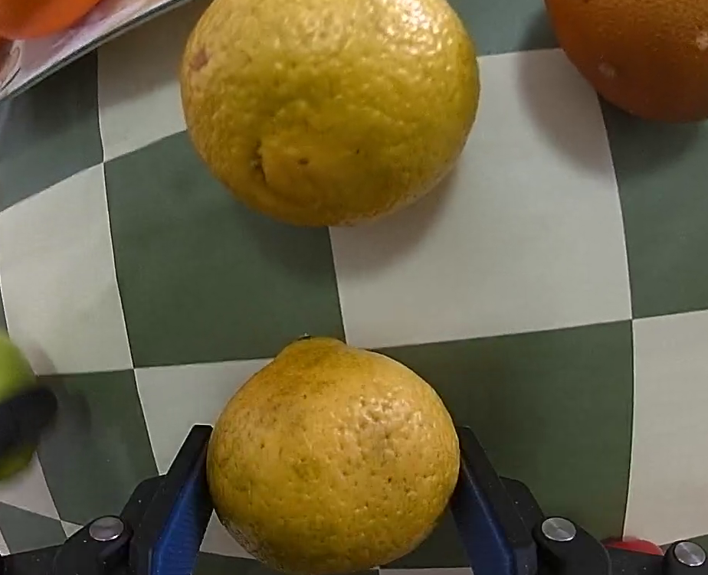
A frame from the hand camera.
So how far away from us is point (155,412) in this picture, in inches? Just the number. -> 5.9
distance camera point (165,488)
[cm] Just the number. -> 8.3
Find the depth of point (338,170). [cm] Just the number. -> 7.7
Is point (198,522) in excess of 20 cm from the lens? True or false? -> false
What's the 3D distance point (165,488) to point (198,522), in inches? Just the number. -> 0.5
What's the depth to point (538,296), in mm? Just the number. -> 115
